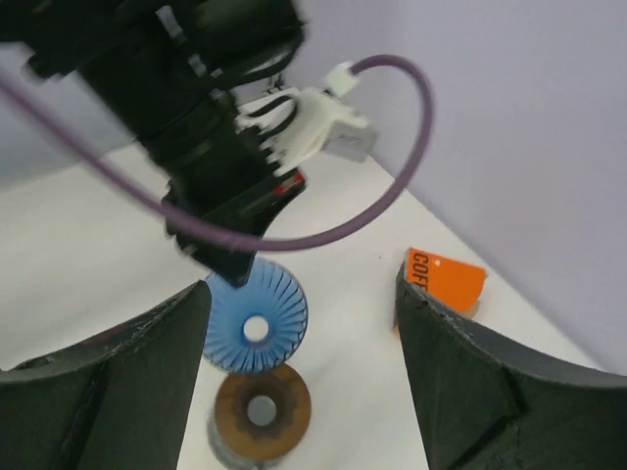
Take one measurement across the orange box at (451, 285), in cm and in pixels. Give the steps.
Real size ≈ 12.0 cm
Endpoints: (406, 271), (481, 294)
Size in pixels = √((481 - 406)² + (294 - 271)²) = 78 px
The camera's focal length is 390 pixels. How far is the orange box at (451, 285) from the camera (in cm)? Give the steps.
Distance from the camera = focal length × real size / size in pixels = 390 × 12.0 / 78 = 60.0 cm
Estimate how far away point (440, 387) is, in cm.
10.1
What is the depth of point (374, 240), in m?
0.674
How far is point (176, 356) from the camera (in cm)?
10.8
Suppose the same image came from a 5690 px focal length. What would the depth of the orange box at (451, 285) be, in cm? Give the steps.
Distance from the camera = focal length × real size / size in pixels = 5690 × 12.0 / 78 = 875.4 cm
